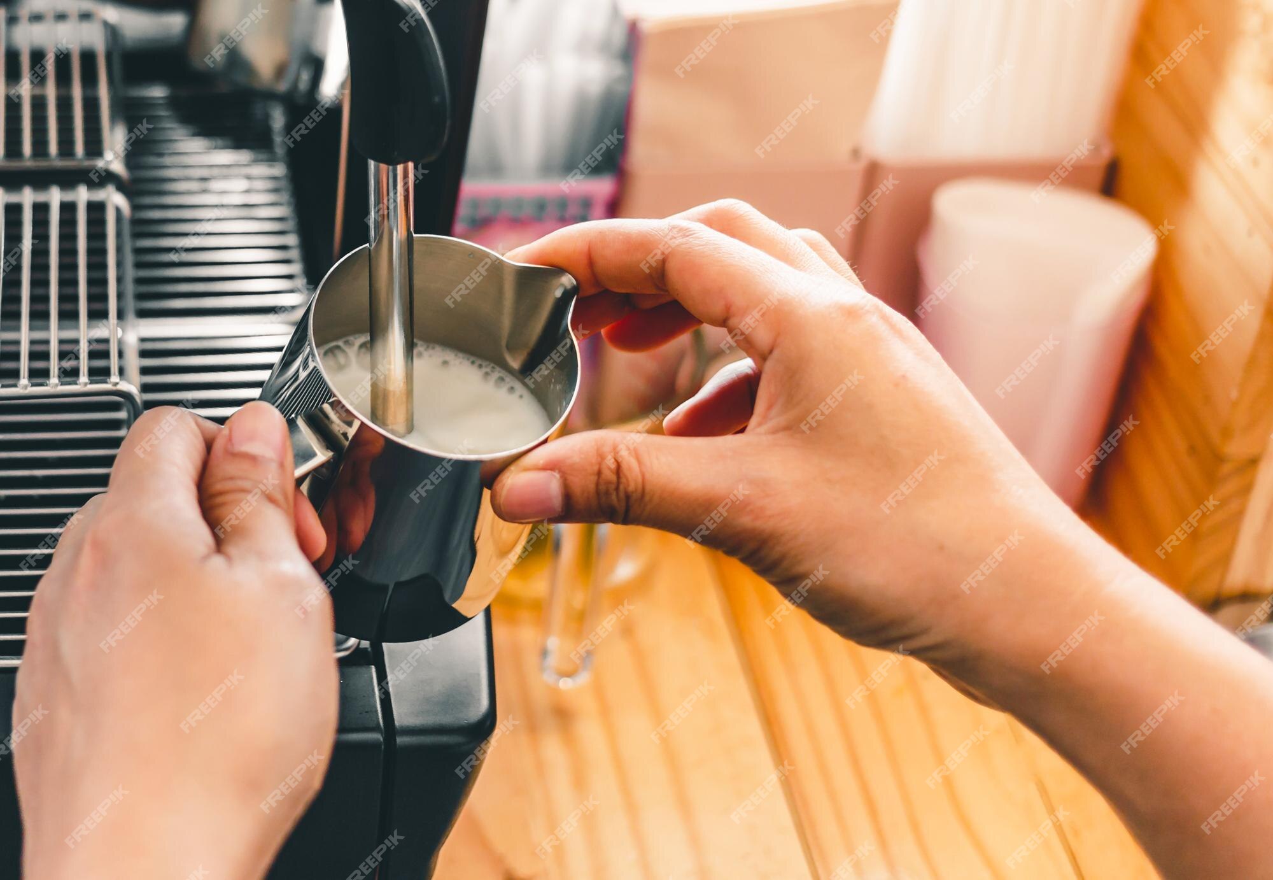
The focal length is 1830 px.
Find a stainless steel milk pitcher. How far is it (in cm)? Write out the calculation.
Location: (406, 484)
Opposite edges: (368, 637), (467, 243)
Apparent size = √((467 − 368)² + (637 − 243)²) = 406 px
Real size ≈ 9.5 cm
Distance = focal length × real size / apparent size = 1830 × 9.5 / 406 = 42.8 cm
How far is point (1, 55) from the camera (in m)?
0.56
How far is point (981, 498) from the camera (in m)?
0.47
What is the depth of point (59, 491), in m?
0.45
